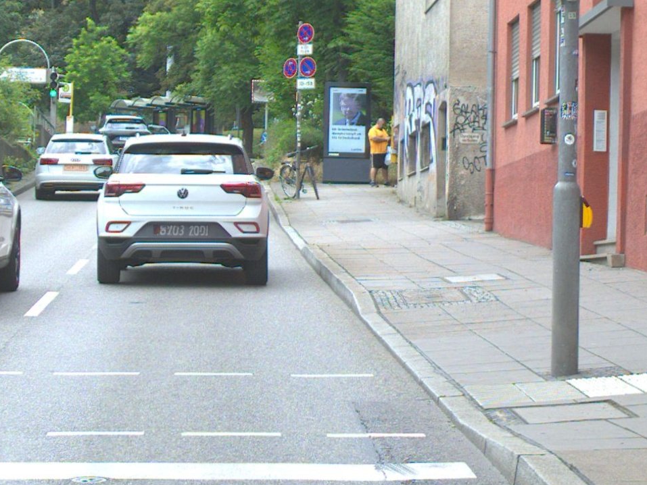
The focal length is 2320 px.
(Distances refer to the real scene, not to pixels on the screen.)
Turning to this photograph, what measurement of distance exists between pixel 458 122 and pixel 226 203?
17.0 metres

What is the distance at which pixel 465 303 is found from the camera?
1952 centimetres

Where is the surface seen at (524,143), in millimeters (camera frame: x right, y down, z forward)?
(2722, -1338, 31489)

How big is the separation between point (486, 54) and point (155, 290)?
1656 centimetres

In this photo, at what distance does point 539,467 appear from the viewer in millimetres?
9769

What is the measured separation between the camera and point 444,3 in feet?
138

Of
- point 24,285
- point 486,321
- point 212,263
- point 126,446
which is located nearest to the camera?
point 126,446

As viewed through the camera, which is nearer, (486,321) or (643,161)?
(486,321)

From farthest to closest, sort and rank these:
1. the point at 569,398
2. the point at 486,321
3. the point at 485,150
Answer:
the point at 485,150, the point at 486,321, the point at 569,398

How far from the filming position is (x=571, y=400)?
1276 centimetres

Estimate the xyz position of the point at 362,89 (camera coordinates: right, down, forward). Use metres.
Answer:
(1.01, -3.90, 59.59)

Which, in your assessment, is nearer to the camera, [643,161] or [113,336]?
[113,336]

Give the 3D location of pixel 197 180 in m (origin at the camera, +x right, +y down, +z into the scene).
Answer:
(-1.24, -0.60, 22.70)

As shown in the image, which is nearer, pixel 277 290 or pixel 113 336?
pixel 113 336

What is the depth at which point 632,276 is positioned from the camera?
828 inches

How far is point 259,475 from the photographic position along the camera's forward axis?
10.5m

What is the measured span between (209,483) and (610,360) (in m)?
5.02

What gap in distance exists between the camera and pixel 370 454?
36.5ft

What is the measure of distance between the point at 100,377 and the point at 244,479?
4.50 m

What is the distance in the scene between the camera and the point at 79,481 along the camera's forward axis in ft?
33.5

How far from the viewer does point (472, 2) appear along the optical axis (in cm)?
3809

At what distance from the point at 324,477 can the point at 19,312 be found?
9393mm

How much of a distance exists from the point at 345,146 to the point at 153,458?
48640 millimetres
